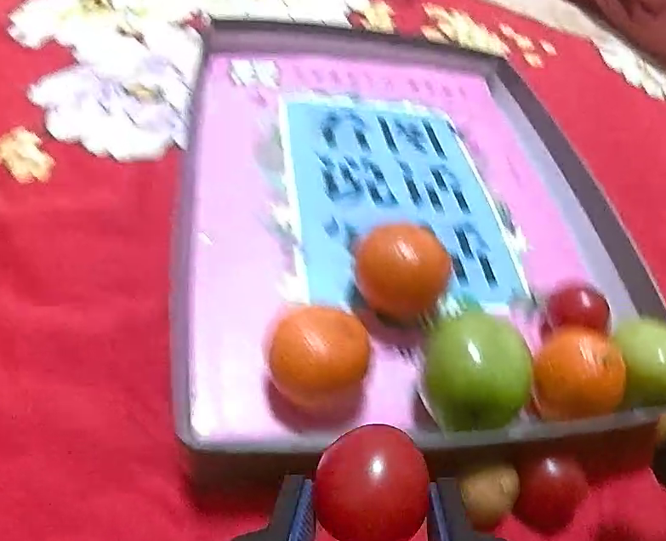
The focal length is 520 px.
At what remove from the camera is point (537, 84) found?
0.414m

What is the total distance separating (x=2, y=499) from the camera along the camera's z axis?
0.482 feet

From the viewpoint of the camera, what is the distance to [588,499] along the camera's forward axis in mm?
189

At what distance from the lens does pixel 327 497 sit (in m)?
0.107

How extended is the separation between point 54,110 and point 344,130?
183 mm

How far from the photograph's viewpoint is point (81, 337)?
198 mm

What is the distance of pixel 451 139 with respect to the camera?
1.095 feet

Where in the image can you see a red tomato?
(372, 497)

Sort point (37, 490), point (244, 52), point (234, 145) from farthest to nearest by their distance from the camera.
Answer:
point (244, 52), point (234, 145), point (37, 490)

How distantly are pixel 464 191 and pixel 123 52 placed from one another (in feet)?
0.855

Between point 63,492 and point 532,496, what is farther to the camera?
point 532,496

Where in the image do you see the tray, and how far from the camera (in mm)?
(251, 452), 151 mm

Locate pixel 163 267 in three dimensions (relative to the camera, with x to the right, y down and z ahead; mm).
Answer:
(-76, -3, 229)

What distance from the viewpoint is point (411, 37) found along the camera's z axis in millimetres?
373

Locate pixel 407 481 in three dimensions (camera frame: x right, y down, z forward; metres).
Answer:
(0.016, 0.046, 0.108)

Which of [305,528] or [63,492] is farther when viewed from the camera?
[63,492]

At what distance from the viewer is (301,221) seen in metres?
0.256

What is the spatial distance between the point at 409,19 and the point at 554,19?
0.304 meters

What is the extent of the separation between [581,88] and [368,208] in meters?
0.296
